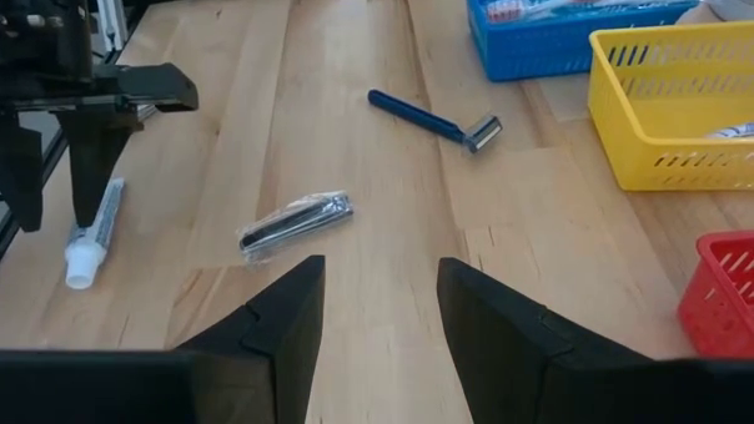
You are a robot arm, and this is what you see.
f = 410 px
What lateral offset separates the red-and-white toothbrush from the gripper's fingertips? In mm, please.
121 to the right
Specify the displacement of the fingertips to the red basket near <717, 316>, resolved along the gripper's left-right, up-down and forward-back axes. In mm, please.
153 to the right, 55 down and 55 forward
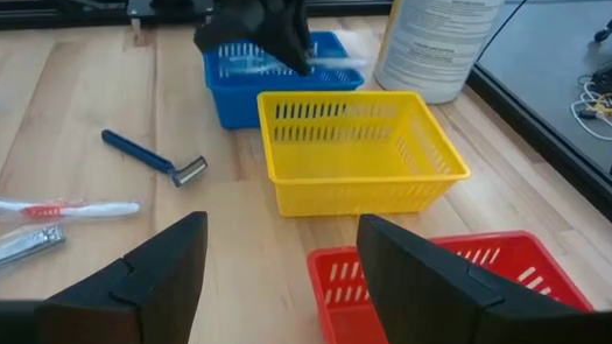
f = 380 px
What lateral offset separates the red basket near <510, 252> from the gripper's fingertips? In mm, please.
158 to the right
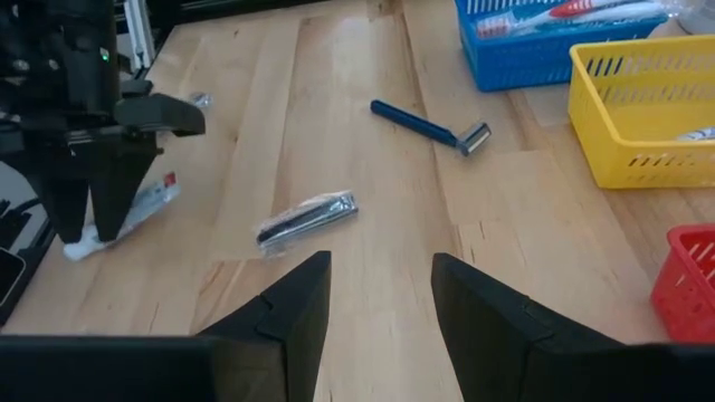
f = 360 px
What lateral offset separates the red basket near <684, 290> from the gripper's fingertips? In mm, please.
153 to the right
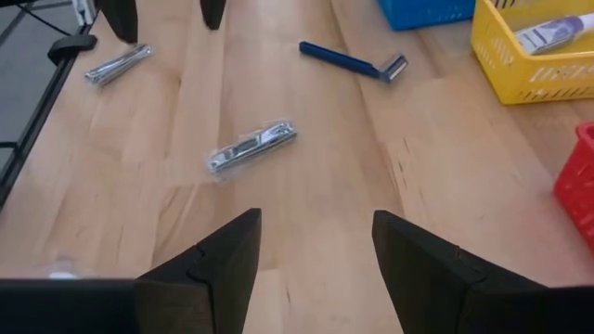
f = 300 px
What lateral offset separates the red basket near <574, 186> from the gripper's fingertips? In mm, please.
165 to the right
